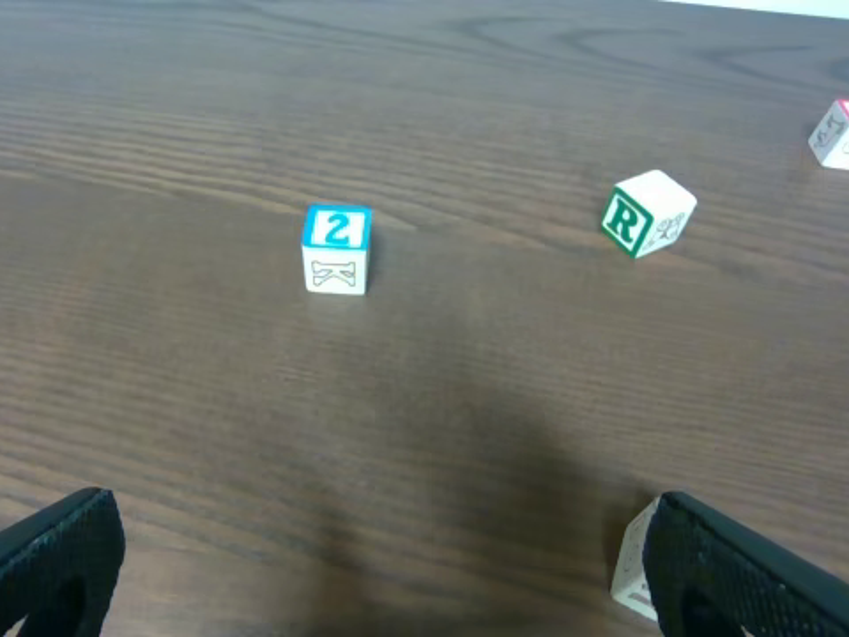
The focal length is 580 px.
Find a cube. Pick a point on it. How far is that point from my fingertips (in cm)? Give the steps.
Where the fingertips would meet: pixel (373, 522), depth ≈ 9.5 cm
Cube: pixel (336, 223), depth ≈ 26.4 cm
Forward = object depth - fingertip depth = 26.4 - 9.5 = 16.9 cm
Right of the fingertips ≈ -1.8 cm
Down from the fingertips ≈ -7.7 cm
Total distance = sqrt(forward^2 + right^2 + down^2) = sqrt(16.9^2 + (-1.8)^2 + (-7.7)^2) = 18.7 cm
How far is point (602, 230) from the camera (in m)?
0.315
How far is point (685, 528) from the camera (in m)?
0.084
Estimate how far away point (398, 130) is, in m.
0.368
